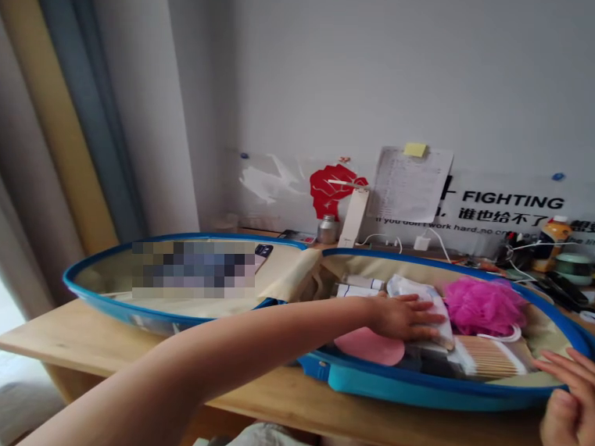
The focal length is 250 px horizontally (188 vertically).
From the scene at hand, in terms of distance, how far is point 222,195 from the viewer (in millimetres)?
936

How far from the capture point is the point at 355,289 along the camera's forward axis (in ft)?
1.602

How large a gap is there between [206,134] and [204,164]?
13.4cm

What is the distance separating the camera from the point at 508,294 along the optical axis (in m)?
0.352

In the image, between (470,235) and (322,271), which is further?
(470,235)

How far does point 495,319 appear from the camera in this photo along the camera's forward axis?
13.62 inches

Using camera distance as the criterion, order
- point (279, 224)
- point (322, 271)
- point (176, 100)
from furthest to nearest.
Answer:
point (279, 224)
point (176, 100)
point (322, 271)

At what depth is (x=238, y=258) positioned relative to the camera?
0.686 meters

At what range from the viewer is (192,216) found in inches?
32.83

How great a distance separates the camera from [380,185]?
2.519 feet

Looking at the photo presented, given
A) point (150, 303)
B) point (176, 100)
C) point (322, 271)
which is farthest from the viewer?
point (176, 100)

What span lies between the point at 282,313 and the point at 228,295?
17.99 inches

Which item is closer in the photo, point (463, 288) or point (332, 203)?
point (463, 288)

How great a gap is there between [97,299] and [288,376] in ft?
1.074

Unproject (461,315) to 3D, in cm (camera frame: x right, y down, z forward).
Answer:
(26.3, 19.7, 37.0)

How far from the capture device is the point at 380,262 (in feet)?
1.802

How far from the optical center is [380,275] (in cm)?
54.7

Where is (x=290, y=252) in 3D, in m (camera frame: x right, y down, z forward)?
(-0.013, 0.089, 0.579)

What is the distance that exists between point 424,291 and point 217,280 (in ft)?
1.605

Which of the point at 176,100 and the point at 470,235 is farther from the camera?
the point at 470,235

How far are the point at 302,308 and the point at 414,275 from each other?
0.347 metres

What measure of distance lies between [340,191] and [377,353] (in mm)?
613

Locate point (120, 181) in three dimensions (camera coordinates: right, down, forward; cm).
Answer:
(-48.1, -15.3, 76.2)
